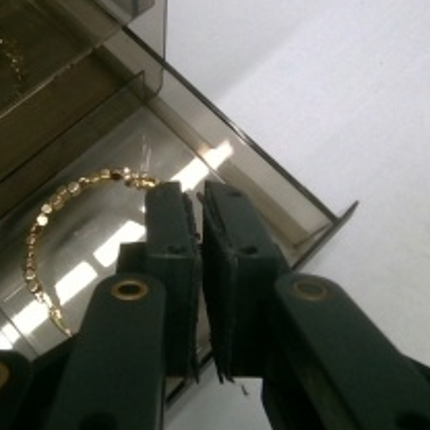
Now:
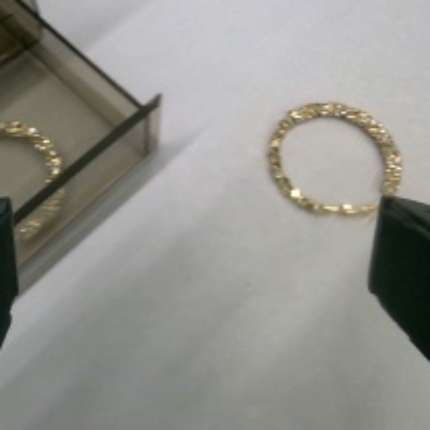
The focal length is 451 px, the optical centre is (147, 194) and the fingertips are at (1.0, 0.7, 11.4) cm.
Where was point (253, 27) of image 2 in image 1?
[404, 85]
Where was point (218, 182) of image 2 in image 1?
[384, 286]
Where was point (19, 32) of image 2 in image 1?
[141, 89]
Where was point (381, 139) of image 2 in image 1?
out of view
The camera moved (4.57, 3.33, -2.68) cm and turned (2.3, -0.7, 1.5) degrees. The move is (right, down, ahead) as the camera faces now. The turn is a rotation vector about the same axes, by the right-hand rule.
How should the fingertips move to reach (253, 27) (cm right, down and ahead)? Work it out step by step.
In image 1: (404, 85)
Lens distortion: small
Corrected for the turn = (404, 85) rotated by (-2.3, 0.7, -1.5) degrees = (406, 97)
Parallax in x = 406 − 253 = 153 px
Pixels from centre = 406 − 147 = 259 px
Depth = (focal length × move right − pixels from centre × move ahead) / parallax = (451 × 4.57 − 259 × (-2.68)) / 153 = (2061.07 − (-694.12)) / 153 = 2755.19 / 153 = 18.0 cm
Right of the camera = (x − centre x) × depth / focal length = (253 − 147) × 18.0 / 451 = 4.2 cm
Down from the camera = (y − centre y) × depth / focal length = (27 − 194) × 18.0 / 451 = -6.7 cm
Offset = (right, down, depth) − fingertips = (4.2, -6.7, 18.0) − (1.0, 0.7, 11.4) = (3.2, -7.4, 6.6) cm
Would closing now pinch that exact spot? no
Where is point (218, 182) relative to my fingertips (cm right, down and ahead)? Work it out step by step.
In image 1: (384, 286)
Lens distortion: small
Corrected for the turn = (384, 286) rotated by (-2.3, 0.7, -1.5) degrees = (396, 299)
Parallax in x = 396 − 218 = 178 px
Pixels from centre = 396 − 147 = 249 px
Depth = (focal length × move right − pixels from centre × move ahead) / parallax = (451 × 4.57 − 249 × (-2.68)) / 178 = (2061.07 − (-667.32)) / 178 = 2728.39 / 178 = 15.3 cm
Right of the camera = (x − centre x) × depth / focal length = (218 − 147) × 15.3 / 451 = 2.4 cm
Down from the camera = (y − centre y) × depth / focal length = (182 − 194) × 15.3 / 451 = -0.4 cm
Offset = (right, down, depth) − fingertips = (2.4, -0.4, 15.3) − (1.0, 0.7, 11.4) = (1.4, -1.1, 3.9) cm
Would closing now pinch that exact spot? no
